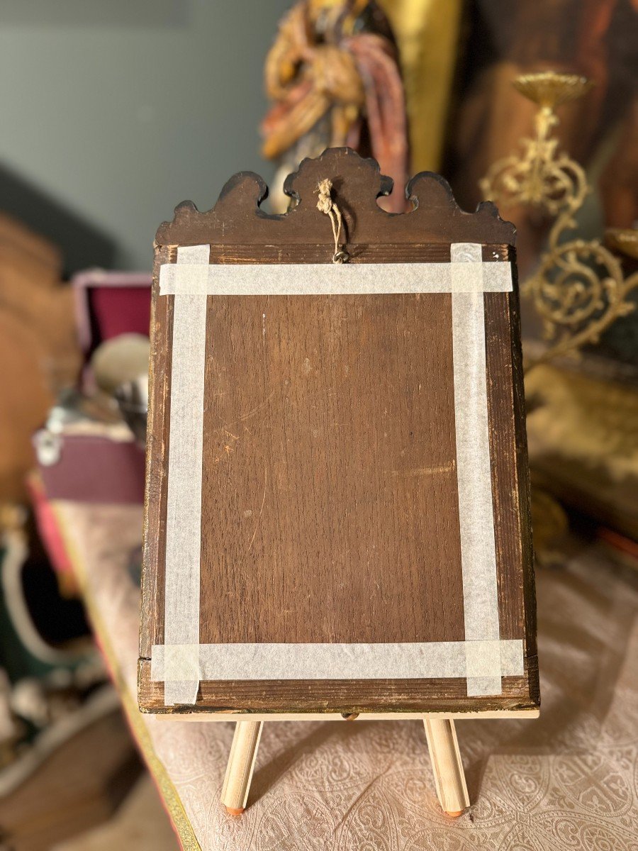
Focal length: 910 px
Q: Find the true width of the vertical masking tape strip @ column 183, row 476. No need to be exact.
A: About 2 cm, judging by the image.
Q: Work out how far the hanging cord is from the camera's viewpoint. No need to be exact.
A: 58 cm, roughly.
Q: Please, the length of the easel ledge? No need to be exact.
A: Best guess, 25 cm.
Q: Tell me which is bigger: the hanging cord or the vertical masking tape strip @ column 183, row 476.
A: The vertical masking tape strip wins.
